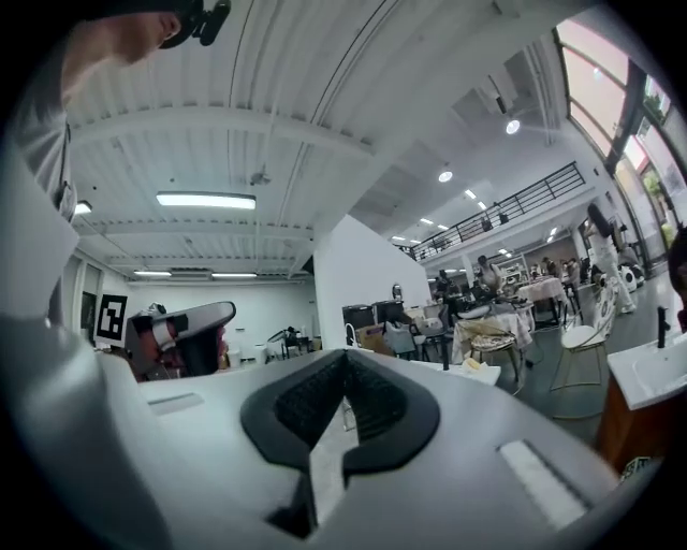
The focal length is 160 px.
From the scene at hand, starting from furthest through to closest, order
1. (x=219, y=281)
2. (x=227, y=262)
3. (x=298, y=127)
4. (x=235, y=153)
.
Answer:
1. (x=219, y=281)
2. (x=227, y=262)
3. (x=235, y=153)
4. (x=298, y=127)

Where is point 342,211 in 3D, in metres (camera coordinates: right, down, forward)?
(-0.063, -0.834, 2.201)

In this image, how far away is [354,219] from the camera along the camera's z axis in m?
4.273

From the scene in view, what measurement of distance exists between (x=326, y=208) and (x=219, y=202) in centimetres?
148.4

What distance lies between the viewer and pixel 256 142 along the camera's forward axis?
3.954 feet

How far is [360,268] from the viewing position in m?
3.743

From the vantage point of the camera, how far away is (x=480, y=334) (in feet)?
4.132

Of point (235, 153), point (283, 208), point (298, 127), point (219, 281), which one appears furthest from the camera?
point (219, 281)

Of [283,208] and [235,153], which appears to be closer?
[235,153]

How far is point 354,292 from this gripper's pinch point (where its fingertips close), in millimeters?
3327

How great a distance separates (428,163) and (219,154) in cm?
682.8

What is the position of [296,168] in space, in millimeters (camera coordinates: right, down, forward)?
(-574, -1159, 1616)

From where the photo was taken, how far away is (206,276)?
12.811 ft

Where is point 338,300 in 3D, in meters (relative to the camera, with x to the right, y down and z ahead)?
(-0.136, 0.463, 2.467)

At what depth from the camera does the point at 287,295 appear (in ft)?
17.181

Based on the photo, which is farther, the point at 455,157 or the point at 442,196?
the point at 442,196

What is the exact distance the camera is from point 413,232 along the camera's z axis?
876.6 cm

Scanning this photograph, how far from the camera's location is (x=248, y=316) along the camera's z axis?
449.1 cm

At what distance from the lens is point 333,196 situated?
2183 millimetres

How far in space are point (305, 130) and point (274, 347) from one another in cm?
494.8

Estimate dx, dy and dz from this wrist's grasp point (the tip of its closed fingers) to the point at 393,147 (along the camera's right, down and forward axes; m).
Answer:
(0.439, -1.207, 1.176)

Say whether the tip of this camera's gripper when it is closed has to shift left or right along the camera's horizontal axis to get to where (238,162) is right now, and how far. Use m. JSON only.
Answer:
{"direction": "left", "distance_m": 1.166}

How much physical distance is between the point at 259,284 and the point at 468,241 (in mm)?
7735

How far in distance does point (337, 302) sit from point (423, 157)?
20.331 ft

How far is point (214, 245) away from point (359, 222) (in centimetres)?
359.2

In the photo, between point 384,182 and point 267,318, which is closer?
point 267,318

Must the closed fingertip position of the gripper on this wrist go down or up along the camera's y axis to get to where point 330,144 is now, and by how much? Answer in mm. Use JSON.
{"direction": "up", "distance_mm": 1176}
